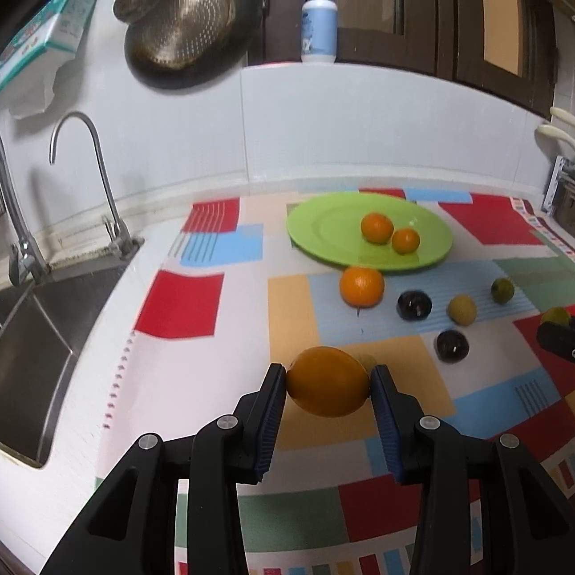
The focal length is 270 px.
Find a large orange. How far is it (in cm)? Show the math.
Position in the image: (362, 286)
Opposite edges: (339, 284), (383, 290)
Span in pixels = sqrt((383 - 339)**2 + (290 - 284)**2) = 44 px
Real span ~ 3.9 cm
Distance = focal length * real span / span in pixels = 270 * 3.9 / 44 = 23.9 cm
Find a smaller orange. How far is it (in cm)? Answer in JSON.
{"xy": [406, 240], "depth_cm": 29.4}
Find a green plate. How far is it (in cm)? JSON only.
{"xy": [325, 225], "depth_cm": 36.1}
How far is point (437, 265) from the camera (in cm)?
30.7
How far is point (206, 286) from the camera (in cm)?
27.2
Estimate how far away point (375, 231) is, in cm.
31.1
